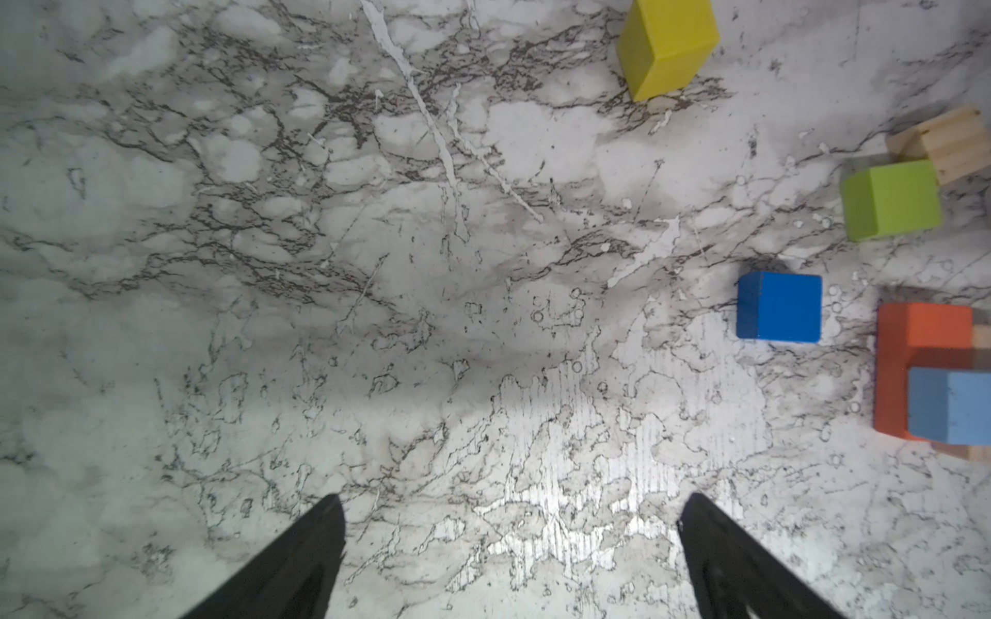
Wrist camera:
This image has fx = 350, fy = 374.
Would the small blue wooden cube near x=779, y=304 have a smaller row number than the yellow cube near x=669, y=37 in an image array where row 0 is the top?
no
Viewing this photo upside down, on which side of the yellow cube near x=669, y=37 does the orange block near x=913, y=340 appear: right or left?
left
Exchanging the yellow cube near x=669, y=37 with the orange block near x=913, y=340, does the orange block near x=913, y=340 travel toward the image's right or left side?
left
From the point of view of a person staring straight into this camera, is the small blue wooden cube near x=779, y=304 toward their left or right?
left
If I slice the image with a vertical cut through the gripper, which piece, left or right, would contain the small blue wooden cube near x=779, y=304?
right
